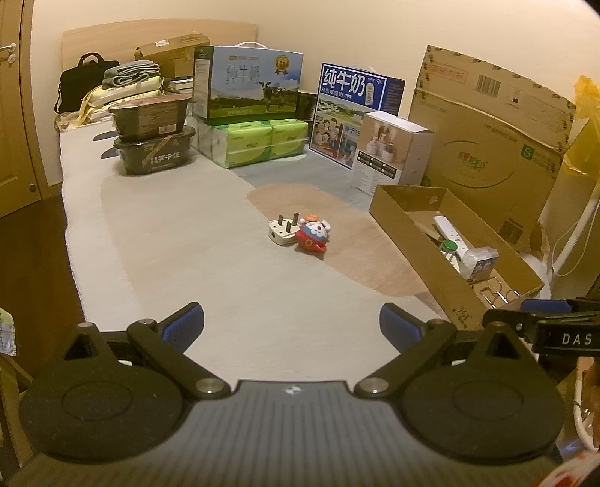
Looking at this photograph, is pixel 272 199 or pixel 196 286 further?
pixel 272 199

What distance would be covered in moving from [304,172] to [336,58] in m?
1.067

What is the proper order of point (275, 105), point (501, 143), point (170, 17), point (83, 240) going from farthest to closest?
1. point (170, 17)
2. point (275, 105)
3. point (501, 143)
4. point (83, 240)

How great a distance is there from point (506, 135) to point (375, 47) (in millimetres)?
1002

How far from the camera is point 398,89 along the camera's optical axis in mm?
607

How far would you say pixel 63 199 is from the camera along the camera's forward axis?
0.474 m

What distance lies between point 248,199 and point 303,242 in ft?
0.575

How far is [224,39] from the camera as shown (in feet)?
4.834

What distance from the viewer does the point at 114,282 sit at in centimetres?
32.9

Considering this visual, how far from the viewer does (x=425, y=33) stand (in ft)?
2.983

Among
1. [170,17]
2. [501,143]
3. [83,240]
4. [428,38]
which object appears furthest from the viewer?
[170,17]

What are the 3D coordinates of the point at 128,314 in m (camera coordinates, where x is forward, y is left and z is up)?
(0.296, 0.204, -0.097)

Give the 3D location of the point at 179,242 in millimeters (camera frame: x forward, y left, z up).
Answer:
(415, 178, -9)

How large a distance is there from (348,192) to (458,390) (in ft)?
1.989

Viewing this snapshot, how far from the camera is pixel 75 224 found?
0.409 m

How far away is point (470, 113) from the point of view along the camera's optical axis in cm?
49.1

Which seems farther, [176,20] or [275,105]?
[176,20]

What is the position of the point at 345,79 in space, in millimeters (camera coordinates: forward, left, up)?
(652, -141, 420)

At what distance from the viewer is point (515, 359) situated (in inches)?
2.42

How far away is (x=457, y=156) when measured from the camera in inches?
21.91

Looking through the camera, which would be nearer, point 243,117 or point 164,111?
point 164,111

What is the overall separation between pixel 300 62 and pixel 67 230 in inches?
27.48

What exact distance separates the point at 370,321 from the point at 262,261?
17.8 centimetres
